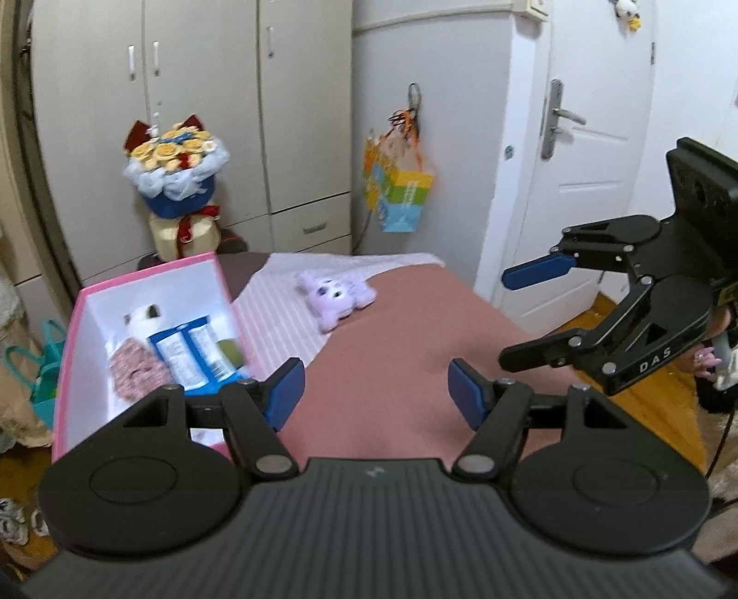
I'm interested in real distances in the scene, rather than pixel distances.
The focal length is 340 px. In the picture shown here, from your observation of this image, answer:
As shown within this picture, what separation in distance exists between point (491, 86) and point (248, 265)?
65.5 cm

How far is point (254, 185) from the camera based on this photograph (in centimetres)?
106.2

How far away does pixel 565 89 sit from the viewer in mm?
697

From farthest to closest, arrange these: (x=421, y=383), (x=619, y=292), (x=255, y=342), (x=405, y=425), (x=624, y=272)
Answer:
(x=619, y=292) > (x=255, y=342) > (x=421, y=383) > (x=405, y=425) > (x=624, y=272)

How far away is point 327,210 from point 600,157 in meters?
1.030

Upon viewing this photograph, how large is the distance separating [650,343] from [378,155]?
3.026 ft

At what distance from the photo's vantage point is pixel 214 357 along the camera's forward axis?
1.120 ft

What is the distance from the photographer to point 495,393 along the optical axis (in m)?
0.103

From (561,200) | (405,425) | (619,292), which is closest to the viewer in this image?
(405,425)

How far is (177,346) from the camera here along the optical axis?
0.336 meters

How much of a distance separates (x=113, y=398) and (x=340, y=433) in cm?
29.6

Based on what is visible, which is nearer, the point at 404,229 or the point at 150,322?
the point at 150,322

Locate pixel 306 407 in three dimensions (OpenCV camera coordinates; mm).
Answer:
(-74, 137, 365)

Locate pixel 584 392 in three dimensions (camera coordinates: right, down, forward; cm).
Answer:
(6.2, 3.1, 8.3)

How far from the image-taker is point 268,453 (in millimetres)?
62

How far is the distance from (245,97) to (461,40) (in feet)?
2.115

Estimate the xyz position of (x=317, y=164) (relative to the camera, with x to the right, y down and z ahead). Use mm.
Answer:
(-199, -431, 1172)

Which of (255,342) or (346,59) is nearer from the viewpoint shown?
(255,342)

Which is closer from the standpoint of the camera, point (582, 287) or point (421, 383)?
point (421, 383)

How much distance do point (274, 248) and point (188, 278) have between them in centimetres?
83.8

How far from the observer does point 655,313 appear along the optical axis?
13.5cm

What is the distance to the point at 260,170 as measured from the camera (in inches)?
41.25

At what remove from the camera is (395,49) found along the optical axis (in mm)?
890
